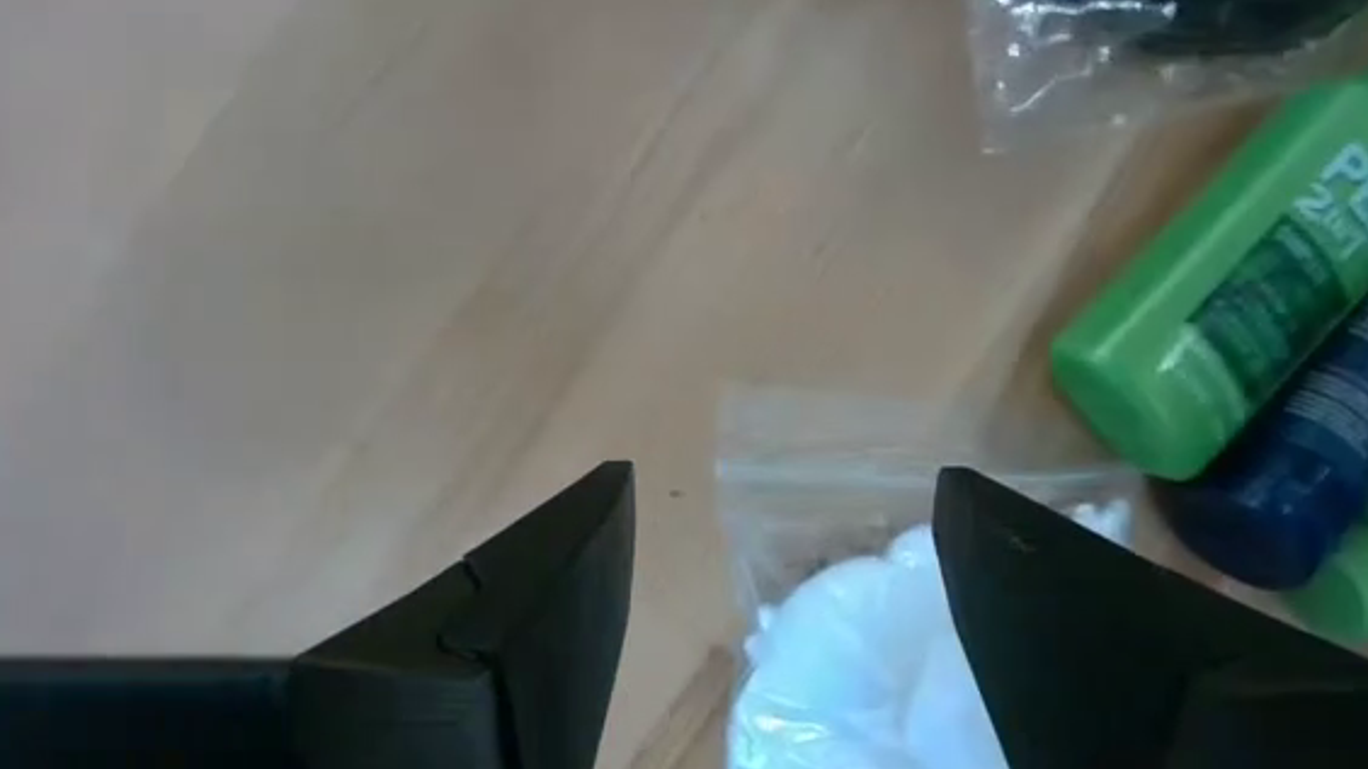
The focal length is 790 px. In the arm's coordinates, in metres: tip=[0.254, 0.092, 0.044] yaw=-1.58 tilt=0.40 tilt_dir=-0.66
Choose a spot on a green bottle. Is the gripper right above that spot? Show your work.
Green bottle: pixel (1197, 333)
Where the gripper would land: (719, 475)
Offset right in the image ≈ 0.080 m
Offset up in the image ≈ 0.026 m
Image right, in the arm's axes = (cos(yaw), sin(yaw)) = (cos(-1.58), sin(-1.58)) = (-0.009, -1.000)
Image up, in the arm's axes = (-sin(yaw), cos(yaw)) = (1.000, -0.009)
Move = offset right * image right + offset up * image up = 0.080 * (-0.009, -1.000) + 0.026 * (1.000, -0.009) = (0.025, -0.080) m
Target = tip + move = (0.254, 0.092) + (0.025, -0.080) = (0.279, 0.012) m
Distance to move = sqrt(0.025^2 + (-0.080)^2) = 0.084 m
Lined up (within 0.02 m)? 0.084 >= 0.02, so no
